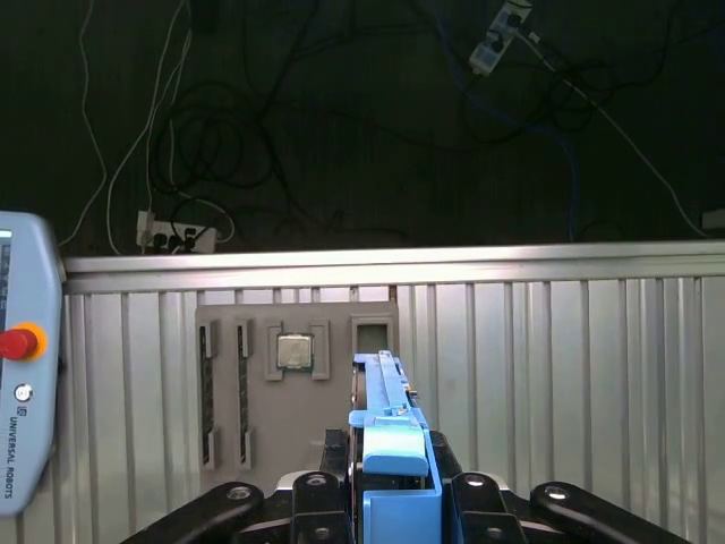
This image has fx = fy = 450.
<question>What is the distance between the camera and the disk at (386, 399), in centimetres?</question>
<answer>16.6 cm</answer>
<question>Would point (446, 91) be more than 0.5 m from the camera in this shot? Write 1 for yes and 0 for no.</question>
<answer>1</answer>
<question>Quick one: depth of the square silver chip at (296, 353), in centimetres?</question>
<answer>44.1 cm</answer>
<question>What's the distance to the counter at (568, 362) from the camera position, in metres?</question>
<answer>0.461 m</answer>
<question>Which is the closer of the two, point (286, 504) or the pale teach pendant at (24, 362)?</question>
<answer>point (286, 504)</answer>
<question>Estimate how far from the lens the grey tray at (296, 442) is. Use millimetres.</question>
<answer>454 mm</answer>
